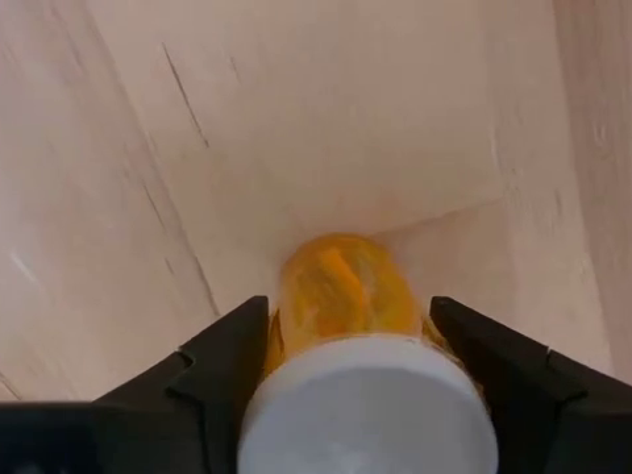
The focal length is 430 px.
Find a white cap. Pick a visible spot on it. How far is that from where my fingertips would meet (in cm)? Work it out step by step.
Where the fingertips would meet: pixel (356, 313), depth ≈ 10.9 cm
White cap: pixel (368, 407), depth ≈ 6.9 cm
Ahead = object depth − fingertip depth = 6.9 − 10.9 = -4.0 cm
Right of the fingertips ≈ -0.2 cm
Down from the fingertips ≈ 0.8 cm
Straight-line distance = √(ahead² + right² + down²) = √((-4.0)² + (-0.2)² + 0.8²) = 4.1 cm
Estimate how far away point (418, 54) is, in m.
0.111
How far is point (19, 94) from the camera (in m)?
0.111
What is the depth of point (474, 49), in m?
0.111
